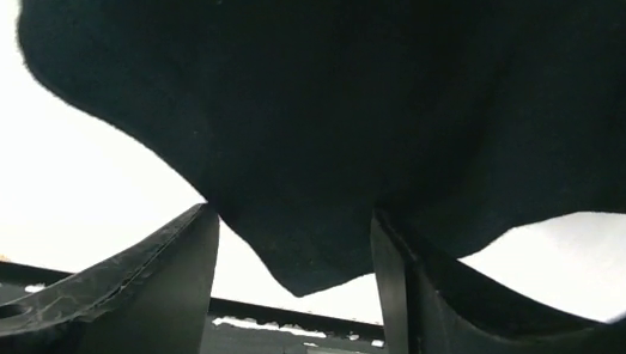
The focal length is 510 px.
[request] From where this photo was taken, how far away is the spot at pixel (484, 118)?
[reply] 12.4 centimetres
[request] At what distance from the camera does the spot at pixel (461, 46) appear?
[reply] 11.1 centimetres
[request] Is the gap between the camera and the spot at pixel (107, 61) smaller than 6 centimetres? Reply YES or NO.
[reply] NO
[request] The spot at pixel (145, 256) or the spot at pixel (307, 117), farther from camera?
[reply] the spot at pixel (307, 117)
